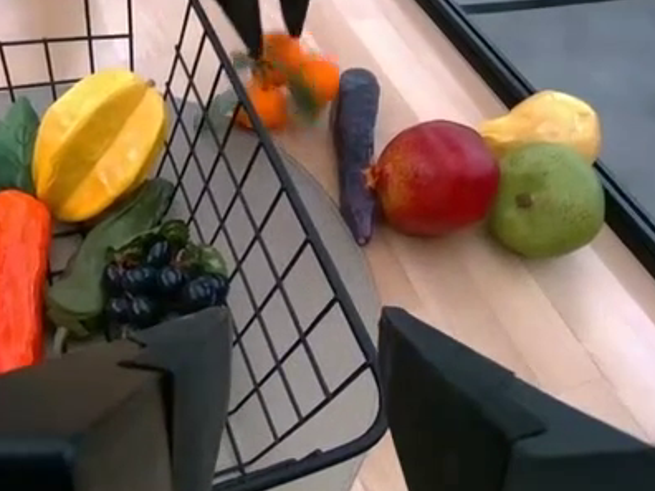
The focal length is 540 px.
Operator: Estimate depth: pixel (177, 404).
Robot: 2.5 inches
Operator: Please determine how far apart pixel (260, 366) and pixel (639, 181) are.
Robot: 82.2 inches
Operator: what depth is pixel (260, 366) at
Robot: 12.2 inches
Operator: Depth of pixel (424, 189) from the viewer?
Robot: 14.2 inches
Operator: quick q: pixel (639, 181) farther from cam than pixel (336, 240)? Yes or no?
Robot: yes
